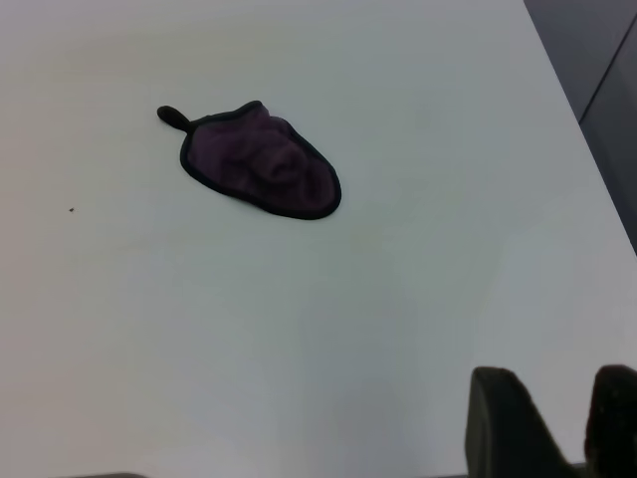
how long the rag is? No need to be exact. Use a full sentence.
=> The longest measurement of the rag is around 215 mm.
